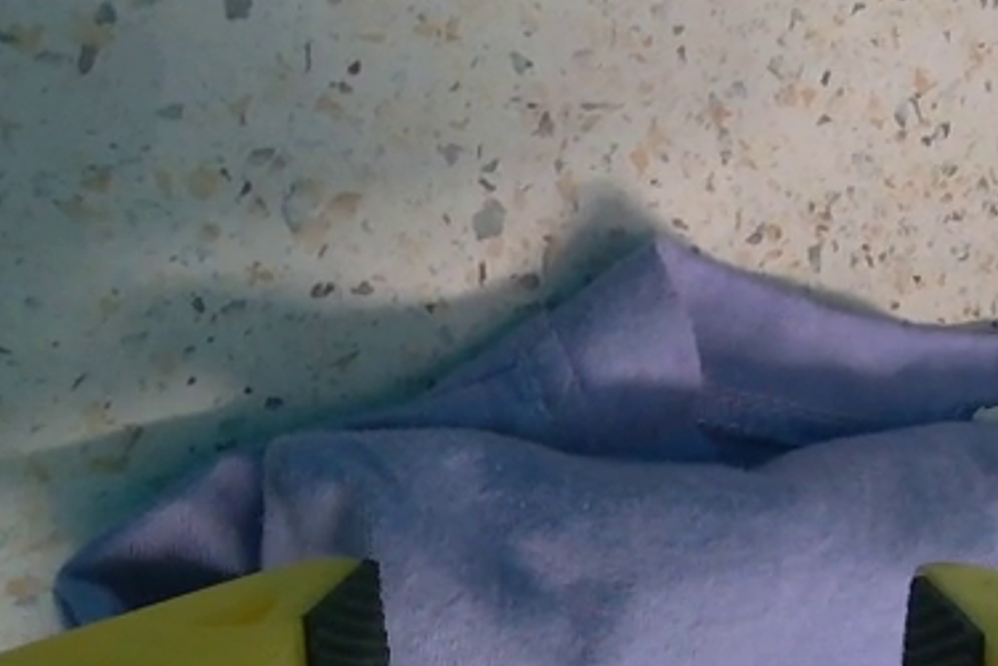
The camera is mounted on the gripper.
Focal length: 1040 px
[request] If the end effector travels 11 mm straight along where it's pointed, does it stop short of the lavender cloth near [680, 526]? (Y/N)
Not visible? Then just say "not visible".
[reply] Y
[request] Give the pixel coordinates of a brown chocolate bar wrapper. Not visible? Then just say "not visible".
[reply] not visible
